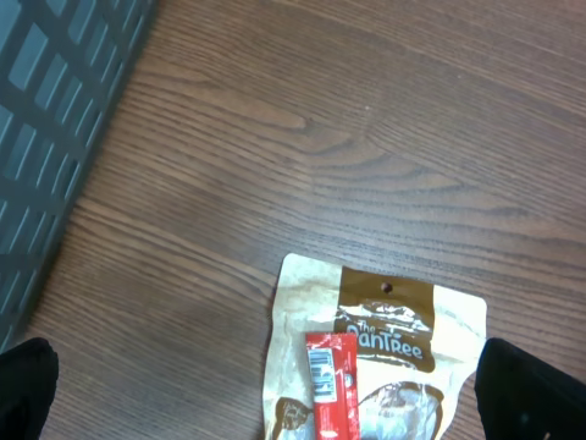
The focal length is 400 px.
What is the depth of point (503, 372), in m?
0.079
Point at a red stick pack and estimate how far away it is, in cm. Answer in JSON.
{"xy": [330, 346], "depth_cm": 26.1}
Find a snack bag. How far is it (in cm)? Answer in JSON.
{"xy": [418, 323], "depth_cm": 27.7}
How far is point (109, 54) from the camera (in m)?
0.251
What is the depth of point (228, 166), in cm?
30.4
